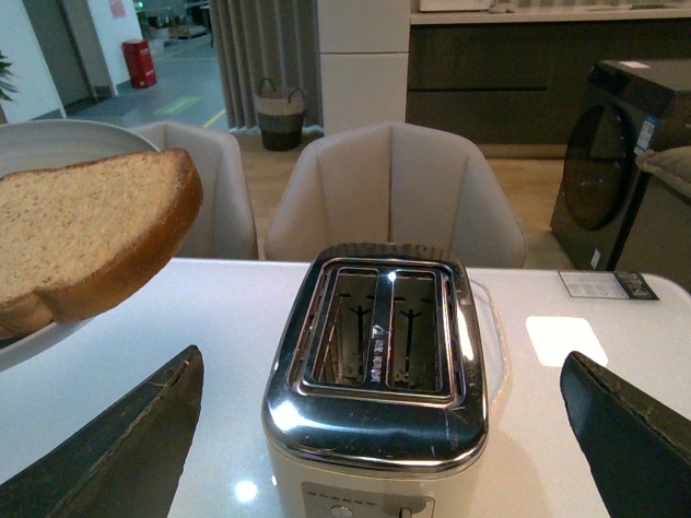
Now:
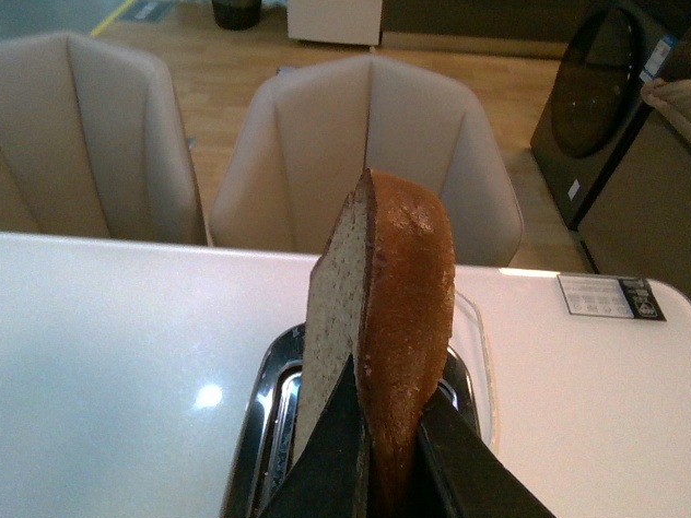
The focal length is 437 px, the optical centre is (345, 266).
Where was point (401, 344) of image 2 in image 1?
moved
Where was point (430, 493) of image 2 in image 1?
on the gripper
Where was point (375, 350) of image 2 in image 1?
moved
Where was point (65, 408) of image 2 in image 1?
hidden
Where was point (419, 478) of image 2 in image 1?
on the gripper
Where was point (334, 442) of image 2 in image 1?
on the gripper
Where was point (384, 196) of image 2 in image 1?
moved
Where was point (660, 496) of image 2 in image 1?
out of view
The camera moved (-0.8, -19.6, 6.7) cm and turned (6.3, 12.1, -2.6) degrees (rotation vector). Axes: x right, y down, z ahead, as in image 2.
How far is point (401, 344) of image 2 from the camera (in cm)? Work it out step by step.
In image 1: it moved, so can't triangulate
Estimated depth ≈ 7.7 cm
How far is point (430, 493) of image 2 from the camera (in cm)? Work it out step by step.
In image 1: it moves with the camera, so can't triangulate
Estimated depth ≈ 6.7 cm
